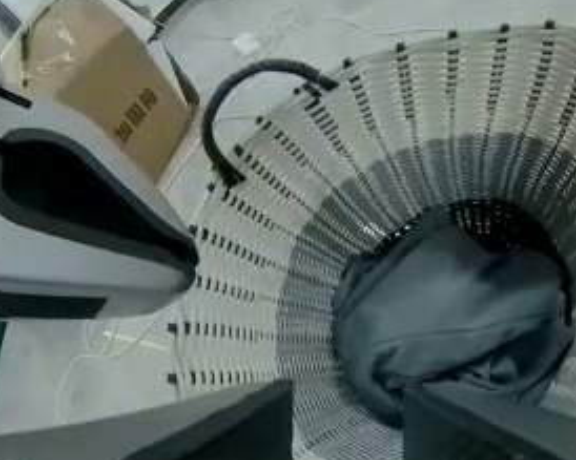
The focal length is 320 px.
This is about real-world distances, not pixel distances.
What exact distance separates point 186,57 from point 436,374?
190.6 centimetres

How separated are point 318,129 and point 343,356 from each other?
260 millimetres

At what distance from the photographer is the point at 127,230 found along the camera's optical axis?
13.8cm

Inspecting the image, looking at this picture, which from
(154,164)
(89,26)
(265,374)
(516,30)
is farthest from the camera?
(154,164)

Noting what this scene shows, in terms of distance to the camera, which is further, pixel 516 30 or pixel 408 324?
pixel 408 324

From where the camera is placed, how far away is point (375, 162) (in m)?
0.361

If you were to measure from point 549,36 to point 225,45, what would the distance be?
159.3 cm

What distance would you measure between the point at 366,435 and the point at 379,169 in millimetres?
312

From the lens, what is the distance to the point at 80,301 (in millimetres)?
107

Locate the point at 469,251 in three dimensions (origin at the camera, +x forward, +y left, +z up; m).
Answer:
(0.353, -0.224, -0.027)

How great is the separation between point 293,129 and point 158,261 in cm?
20.8

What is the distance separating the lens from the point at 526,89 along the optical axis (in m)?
0.238

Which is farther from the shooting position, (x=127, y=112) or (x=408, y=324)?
(x=127, y=112)

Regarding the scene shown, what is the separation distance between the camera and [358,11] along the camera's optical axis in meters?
1.094

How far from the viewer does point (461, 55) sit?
0.751ft

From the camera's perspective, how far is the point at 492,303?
0.293 m

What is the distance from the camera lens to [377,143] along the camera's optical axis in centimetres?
33.5

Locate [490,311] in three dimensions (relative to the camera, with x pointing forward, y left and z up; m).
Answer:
(0.288, -0.213, -0.089)

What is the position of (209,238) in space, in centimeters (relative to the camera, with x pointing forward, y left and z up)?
(28.2, 6.9, -0.7)

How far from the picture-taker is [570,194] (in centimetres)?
27.2

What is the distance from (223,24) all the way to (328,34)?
901 millimetres

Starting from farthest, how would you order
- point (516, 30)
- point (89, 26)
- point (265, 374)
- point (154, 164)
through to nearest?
point (154, 164)
point (89, 26)
point (265, 374)
point (516, 30)

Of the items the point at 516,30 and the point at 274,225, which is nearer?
the point at 516,30
